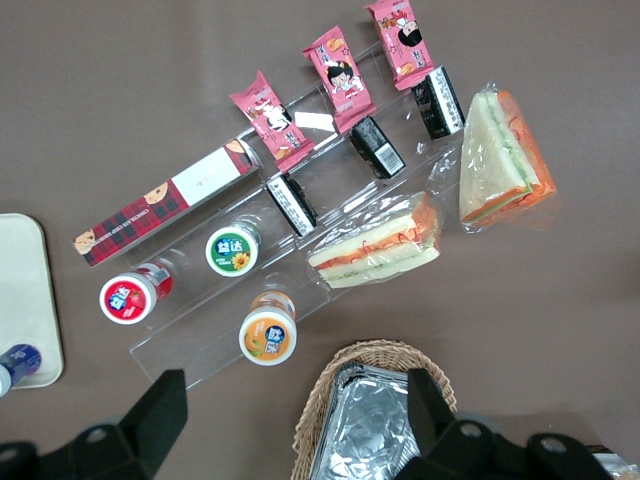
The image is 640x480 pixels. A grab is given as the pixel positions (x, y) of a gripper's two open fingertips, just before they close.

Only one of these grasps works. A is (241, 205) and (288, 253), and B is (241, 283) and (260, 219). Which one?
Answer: B

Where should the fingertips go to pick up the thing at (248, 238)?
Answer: [[213, 223], [257, 272]]

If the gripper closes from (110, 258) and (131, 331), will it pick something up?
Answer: Yes

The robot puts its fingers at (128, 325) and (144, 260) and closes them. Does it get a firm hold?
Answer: Yes

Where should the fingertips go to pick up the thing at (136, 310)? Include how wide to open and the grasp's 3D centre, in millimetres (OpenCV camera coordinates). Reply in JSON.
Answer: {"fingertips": [[117, 266], [155, 319]], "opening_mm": 75, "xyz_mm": [-218, 61, 445]}

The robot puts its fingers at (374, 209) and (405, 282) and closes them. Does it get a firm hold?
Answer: Yes

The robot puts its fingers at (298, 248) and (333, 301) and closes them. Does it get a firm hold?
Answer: No

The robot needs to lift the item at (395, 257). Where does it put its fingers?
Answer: [[371, 213], [409, 278]]

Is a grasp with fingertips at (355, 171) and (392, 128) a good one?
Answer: Yes

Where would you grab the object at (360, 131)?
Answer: [[357, 163], [390, 137]]

